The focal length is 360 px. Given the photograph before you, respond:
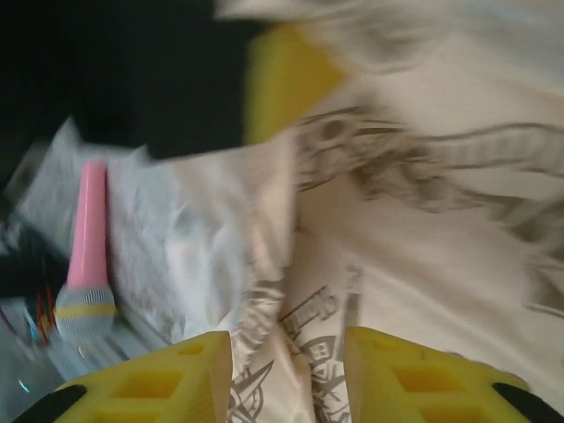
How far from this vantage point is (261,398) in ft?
0.792

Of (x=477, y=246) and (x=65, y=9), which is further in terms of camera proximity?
(x=477, y=246)

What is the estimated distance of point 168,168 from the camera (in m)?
0.321

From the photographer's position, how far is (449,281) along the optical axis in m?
0.177

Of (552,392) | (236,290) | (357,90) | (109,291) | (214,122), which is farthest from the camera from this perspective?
(109,291)

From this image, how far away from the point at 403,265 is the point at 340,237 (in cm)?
4.0

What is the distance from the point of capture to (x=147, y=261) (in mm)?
332

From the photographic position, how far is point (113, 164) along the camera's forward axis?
0.380 meters

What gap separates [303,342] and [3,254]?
39.0 cm

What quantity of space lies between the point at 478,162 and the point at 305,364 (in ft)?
0.491

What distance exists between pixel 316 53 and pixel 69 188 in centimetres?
44.0

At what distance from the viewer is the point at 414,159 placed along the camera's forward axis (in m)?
0.191

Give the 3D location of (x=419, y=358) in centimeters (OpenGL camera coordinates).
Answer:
(2.8, -3.0, -7.3)

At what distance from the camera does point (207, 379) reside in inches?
2.76

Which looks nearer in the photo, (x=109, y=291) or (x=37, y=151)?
(x=37, y=151)

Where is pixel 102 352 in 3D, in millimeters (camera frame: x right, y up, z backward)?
(-183, -144, -368)

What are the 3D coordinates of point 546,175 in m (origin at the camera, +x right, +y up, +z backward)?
(0.116, 0.016, -0.156)

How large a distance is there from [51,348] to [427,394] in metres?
0.503

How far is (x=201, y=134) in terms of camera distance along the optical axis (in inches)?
3.89

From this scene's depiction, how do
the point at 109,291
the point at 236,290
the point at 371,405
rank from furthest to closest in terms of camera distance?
the point at 109,291 → the point at 236,290 → the point at 371,405

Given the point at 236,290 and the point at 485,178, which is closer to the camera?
the point at 485,178

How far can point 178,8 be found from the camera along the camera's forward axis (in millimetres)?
72

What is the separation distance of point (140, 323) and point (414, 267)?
0.840 feet
